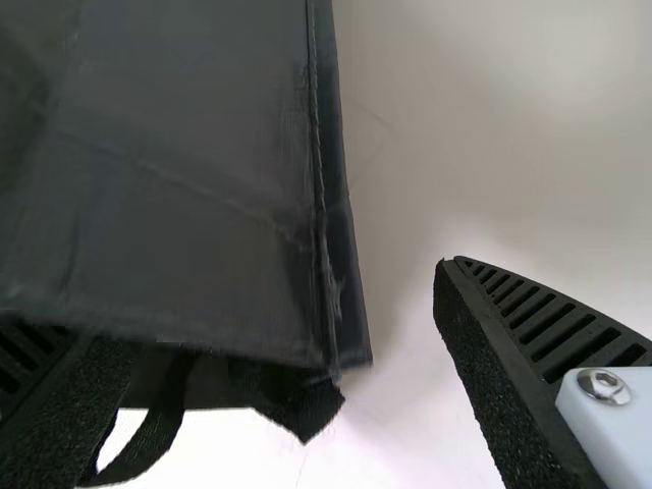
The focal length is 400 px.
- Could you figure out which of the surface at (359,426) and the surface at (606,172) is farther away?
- the surface at (359,426)
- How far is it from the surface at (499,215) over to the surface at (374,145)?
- 67 mm
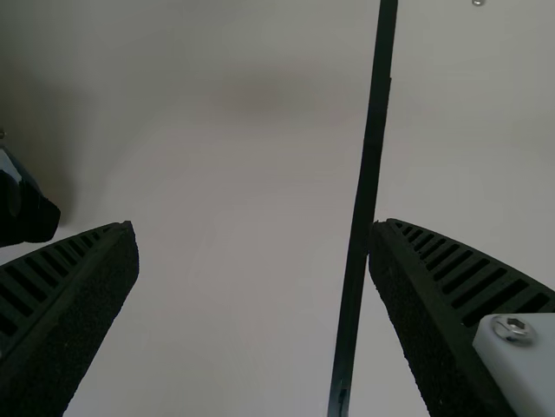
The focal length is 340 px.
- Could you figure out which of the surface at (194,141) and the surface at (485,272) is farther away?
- the surface at (194,141)
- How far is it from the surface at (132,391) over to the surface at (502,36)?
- 500 mm
